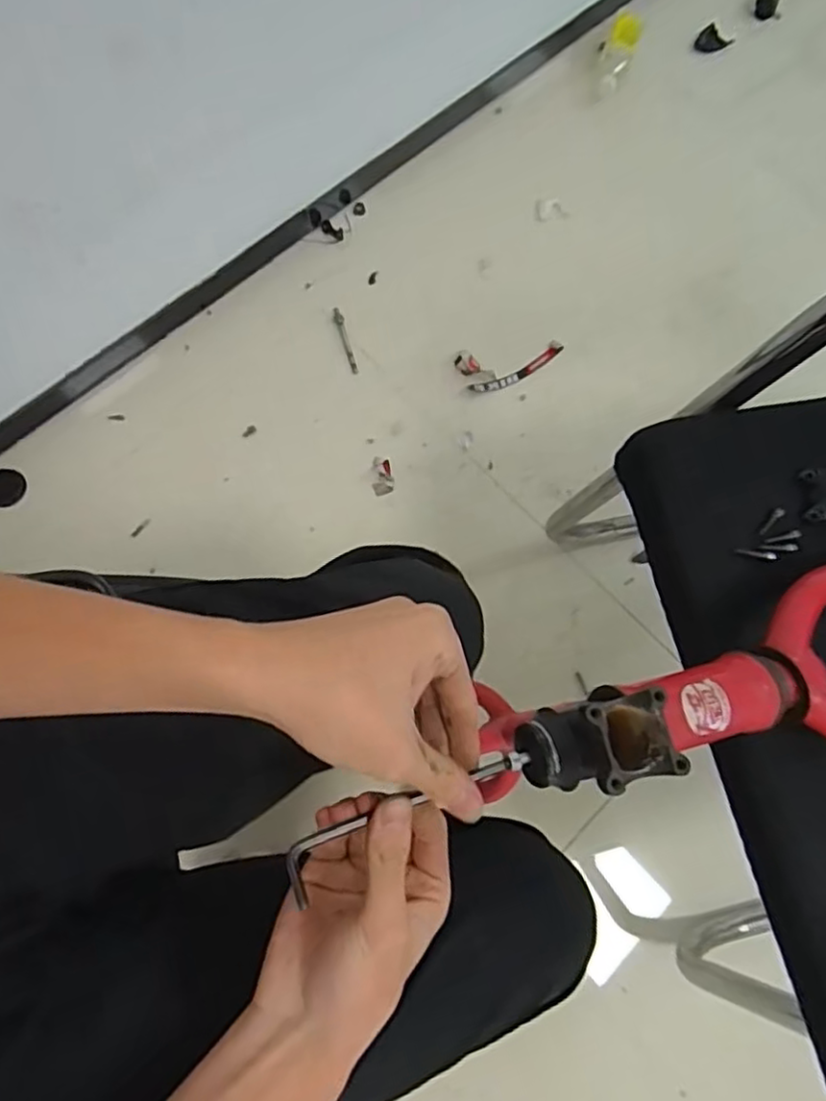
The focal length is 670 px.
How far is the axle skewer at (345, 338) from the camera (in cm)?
104.4
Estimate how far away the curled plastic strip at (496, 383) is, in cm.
103.6
